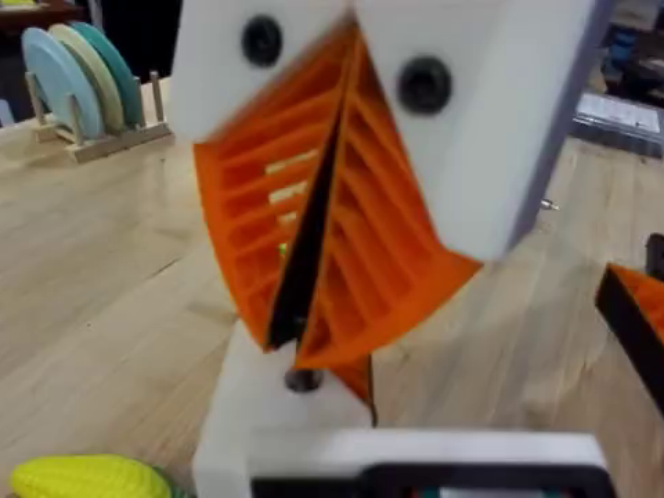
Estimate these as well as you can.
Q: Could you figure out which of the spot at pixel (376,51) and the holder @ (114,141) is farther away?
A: holder @ (114,141)
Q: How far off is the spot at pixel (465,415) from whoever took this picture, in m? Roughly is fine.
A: 0.33
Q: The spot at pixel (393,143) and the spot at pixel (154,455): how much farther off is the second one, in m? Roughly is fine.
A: 0.18
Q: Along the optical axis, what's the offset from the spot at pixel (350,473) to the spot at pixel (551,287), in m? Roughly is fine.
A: 0.36
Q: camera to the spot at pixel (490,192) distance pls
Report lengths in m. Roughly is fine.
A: 0.10
